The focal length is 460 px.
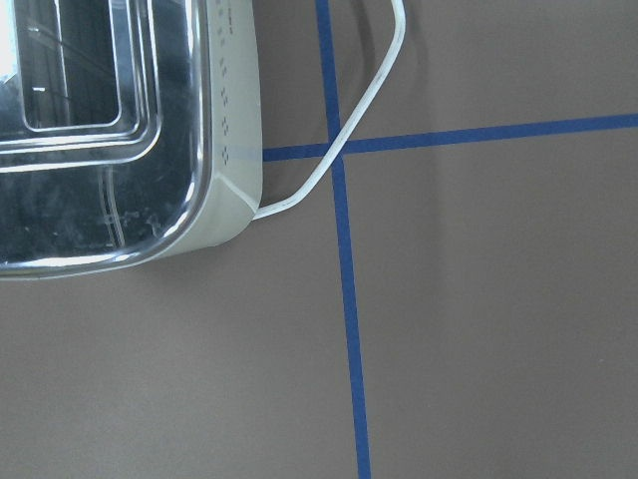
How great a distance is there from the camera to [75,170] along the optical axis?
0.570 ft

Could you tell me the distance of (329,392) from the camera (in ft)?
1.191

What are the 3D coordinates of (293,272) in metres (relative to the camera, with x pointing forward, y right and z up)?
(0.358, -0.020, -0.024)

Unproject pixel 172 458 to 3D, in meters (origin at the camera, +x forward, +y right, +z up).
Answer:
(0.368, -0.116, -0.173)

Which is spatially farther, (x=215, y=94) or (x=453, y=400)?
(x=453, y=400)

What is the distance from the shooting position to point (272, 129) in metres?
0.352

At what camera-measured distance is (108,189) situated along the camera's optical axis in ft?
0.573

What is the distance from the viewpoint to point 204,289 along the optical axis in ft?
1.180

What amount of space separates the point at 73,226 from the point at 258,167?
15.9 centimetres

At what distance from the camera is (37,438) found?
0.368 m

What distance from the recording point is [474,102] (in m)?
0.348

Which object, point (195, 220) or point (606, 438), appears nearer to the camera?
point (195, 220)

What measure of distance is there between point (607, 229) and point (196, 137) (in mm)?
321

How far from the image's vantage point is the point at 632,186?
0.350 meters

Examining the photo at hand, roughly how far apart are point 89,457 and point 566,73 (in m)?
0.476

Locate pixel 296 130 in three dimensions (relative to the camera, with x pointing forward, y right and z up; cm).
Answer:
(35.1, -1.7, 8.4)

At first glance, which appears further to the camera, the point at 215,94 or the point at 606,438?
the point at 606,438

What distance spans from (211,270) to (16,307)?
157mm

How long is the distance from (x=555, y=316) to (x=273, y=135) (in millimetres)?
258

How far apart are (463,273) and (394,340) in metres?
0.074

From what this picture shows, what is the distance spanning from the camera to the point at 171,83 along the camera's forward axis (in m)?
0.174
